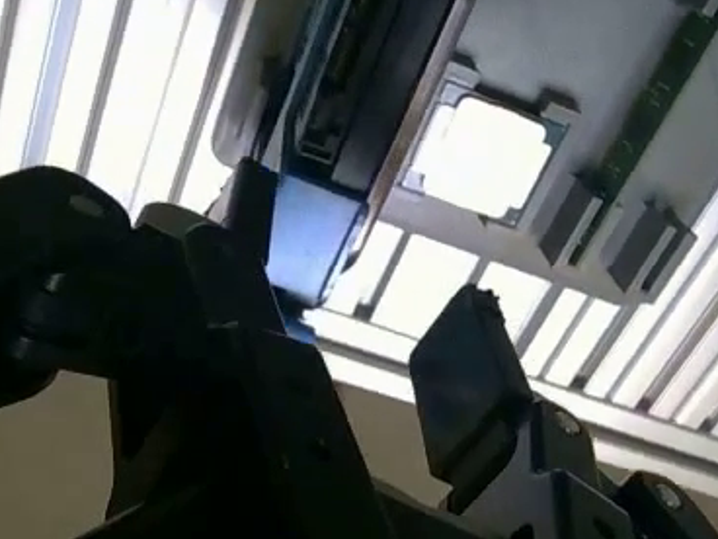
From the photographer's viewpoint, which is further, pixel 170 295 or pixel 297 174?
pixel 297 174

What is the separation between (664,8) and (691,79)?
1.18 inches

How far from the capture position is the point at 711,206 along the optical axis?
0.347 meters

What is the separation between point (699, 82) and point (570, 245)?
0.259ft

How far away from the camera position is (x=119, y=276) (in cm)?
10.1

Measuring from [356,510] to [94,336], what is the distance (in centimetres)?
4.2

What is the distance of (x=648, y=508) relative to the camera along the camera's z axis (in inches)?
4.40

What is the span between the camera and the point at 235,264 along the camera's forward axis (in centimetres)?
11.3

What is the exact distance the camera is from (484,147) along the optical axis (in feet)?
1.001

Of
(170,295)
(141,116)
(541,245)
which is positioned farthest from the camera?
(541,245)

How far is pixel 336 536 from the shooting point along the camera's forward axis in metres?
0.072

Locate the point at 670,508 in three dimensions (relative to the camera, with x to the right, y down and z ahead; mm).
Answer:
(44, 34, 110)

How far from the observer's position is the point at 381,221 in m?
0.334

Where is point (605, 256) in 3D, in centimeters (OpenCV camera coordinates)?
(10.8, -0.5, 34.3)

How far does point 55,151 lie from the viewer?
31.7 centimetres

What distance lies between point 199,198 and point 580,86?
6.37 inches

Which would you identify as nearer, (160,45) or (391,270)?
(160,45)
